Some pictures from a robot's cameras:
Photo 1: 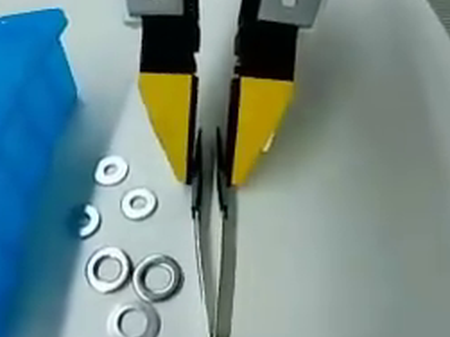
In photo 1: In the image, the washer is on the left.
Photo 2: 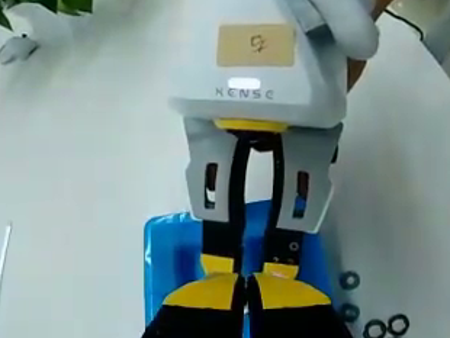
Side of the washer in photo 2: right.
